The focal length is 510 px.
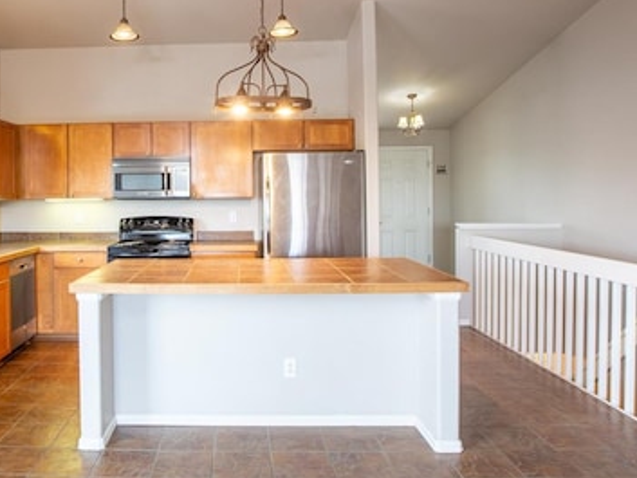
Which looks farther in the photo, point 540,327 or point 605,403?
point 540,327

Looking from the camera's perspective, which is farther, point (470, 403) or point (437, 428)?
point (470, 403)

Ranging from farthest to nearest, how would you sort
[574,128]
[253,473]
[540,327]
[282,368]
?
[574,128]
[540,327]
[282,368]
[253,473]

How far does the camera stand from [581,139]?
5520 mm

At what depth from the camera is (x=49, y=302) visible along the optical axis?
4.42m

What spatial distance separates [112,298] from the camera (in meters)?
2.84

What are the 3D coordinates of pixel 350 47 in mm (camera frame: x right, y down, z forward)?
(293, -1902, 5084)

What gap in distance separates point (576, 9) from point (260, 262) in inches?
159

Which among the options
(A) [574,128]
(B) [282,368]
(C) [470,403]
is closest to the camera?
(B) [282,368]

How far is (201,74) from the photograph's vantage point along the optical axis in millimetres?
5065

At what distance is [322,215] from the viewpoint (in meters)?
4.62

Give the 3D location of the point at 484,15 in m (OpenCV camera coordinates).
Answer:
(1.48, -2.08, 4.95)

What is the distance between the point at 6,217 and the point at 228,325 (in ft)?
10.9

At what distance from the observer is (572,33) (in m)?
5.46

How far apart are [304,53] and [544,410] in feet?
12.1

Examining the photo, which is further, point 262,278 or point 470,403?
point 470,403

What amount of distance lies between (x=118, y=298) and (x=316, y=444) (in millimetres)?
1348

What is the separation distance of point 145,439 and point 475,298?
3.55 m

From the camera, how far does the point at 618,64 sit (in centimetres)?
498

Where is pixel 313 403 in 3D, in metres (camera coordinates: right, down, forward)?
(-0.06, 0.94, 3.13)

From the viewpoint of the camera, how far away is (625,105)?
4.97m

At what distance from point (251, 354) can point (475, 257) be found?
298cm

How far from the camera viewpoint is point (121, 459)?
8.56ft
